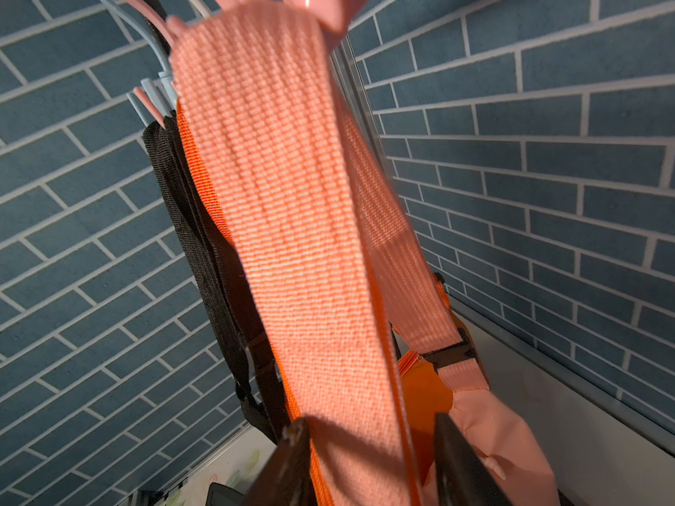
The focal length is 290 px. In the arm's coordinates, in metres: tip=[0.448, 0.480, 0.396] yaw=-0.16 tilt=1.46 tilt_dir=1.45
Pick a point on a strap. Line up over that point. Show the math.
Strap: pixel (296, 220)
Spot straight below the gripper: (366, 425)
Error right in the picture: about 0.007 m, after correcting for the viewing angle (in raw pixels, the point is left of the landing spot)
Error up in the picture: about 0.008 m
Picture right, in the arm's axes = (cos(yaw), sin(yaw)) = (cos(-0.16), sin(-0.16)) = (0.987, -0.159)
Picture up, in the arm's axes = (-sin(yaw), cos(yaw)) = (0.159, 0.987)
Move = error right * picture right + error up * picture up = 0.007 * (0.987, -0.159) + 0.008 * (0.159, 0.987) = (0.008, 0.007) m
Goal = tip + move = (0.448, 0.480) + (0.008, 0.007) = (0.456, 0.487) m
Distance to move = sqrt(0.008^2 + 0.007^2) = 0.011 m
Lined up to begin with (within 0.02 m)? 0.011 < 0.02, so yes
